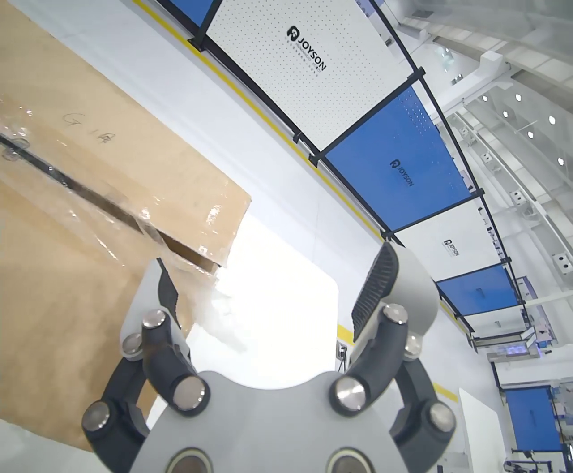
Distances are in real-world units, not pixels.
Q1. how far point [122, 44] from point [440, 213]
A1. Around 3.38 m

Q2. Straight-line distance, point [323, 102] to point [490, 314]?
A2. Around 4.87 m

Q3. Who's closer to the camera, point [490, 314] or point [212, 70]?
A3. Point [212, 70]

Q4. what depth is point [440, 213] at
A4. Around 2.59 m

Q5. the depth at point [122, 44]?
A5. Around 1.20 m

